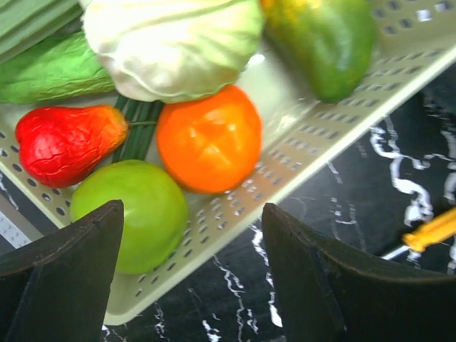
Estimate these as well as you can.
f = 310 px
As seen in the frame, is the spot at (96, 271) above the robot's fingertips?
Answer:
No.
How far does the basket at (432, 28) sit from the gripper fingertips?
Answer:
About 18.7 cm.
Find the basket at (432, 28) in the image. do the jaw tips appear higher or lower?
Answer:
Lower.
